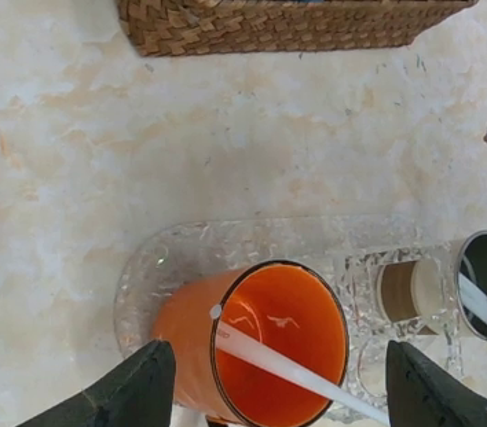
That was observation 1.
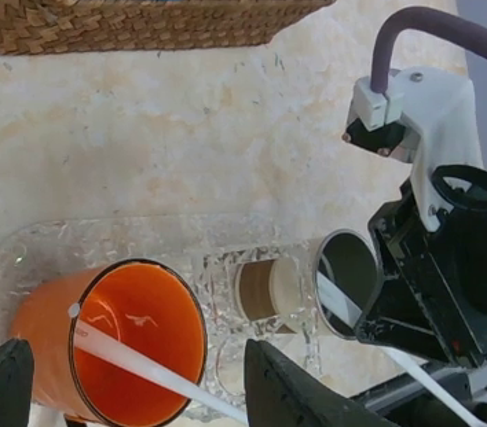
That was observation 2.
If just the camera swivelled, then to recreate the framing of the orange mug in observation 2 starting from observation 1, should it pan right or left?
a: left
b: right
b: right
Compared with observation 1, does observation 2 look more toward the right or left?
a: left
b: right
b: right
